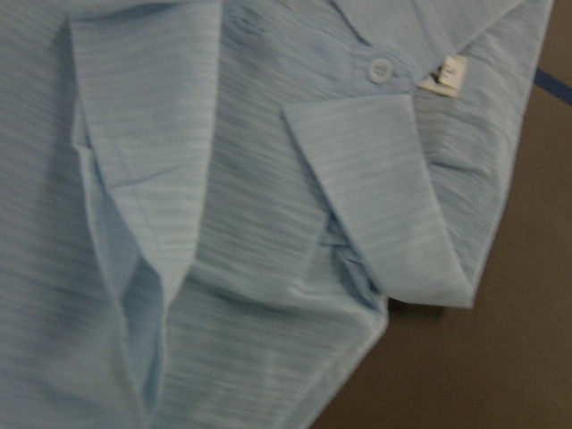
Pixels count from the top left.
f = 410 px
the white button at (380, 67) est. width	0.012 m
